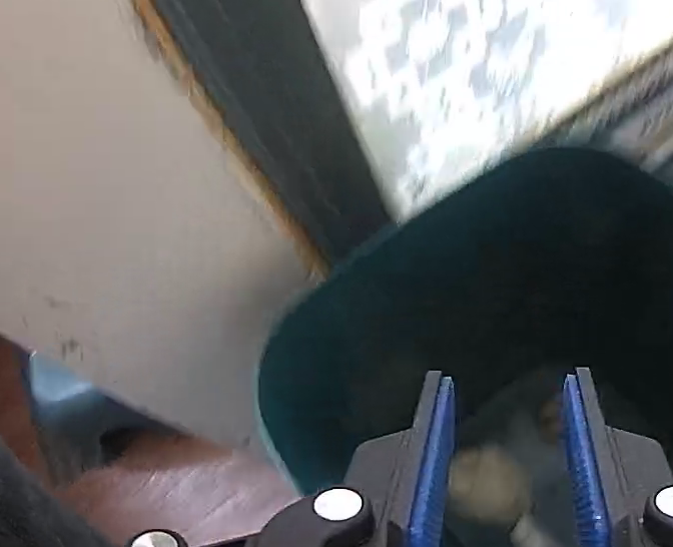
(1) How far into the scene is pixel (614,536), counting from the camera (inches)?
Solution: 2.8 in.
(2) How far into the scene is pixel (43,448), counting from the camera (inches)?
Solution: 33.7 in.
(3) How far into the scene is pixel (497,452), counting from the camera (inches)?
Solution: 18.7 in.
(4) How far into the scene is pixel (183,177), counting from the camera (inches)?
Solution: 10.2 in.
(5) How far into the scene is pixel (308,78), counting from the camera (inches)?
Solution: 11.7 in.
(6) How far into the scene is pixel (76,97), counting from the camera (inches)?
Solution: 8.1 in.
